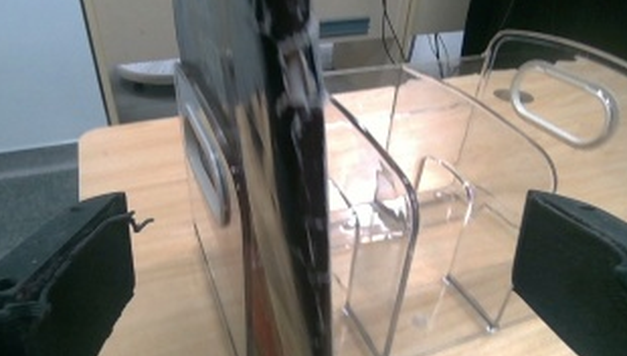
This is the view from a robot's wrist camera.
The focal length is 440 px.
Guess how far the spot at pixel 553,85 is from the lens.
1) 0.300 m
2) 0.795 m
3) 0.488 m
1
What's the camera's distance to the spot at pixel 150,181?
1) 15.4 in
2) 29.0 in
1
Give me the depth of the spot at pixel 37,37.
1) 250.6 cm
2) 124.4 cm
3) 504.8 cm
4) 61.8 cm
2
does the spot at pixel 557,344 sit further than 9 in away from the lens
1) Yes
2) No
1
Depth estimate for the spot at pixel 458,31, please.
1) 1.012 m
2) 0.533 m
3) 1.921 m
3
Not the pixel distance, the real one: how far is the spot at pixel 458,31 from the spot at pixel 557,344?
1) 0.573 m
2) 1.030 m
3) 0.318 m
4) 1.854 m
4
